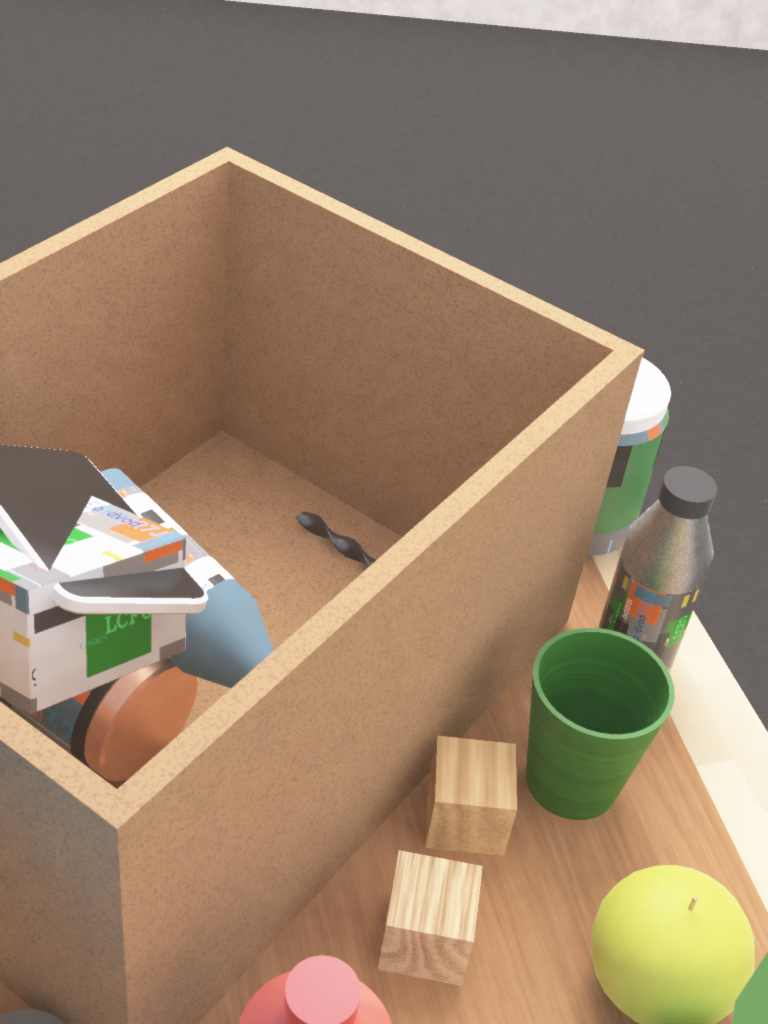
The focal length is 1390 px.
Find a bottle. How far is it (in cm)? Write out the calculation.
Pixel: (664, 565)
Endpoints: (622, 548), (704, 578)
Size in the image = √((704 - 622)² + (578 - 548)²) = 87 px
True size ≈ 4.9 cm
Distance = focal length × true size / size in the image = 1390 × 4.9 / 87 = 78.3 cm
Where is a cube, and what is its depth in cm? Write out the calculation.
Pixel: (471, 796)
Endpoints: (466, 851), (478, 740)
Size in the image = √((478 - 466)² + (851 - 740)²) = 112 px
True size ≈ 6.1 cm
Distance = focal length × true size / size in the image = 1390 × 6.1 / 112 = 75.7 cm
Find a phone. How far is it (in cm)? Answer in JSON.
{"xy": [50, 518], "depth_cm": 66.2}
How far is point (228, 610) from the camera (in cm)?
71.9
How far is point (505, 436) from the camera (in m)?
0.83
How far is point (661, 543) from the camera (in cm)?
78.3
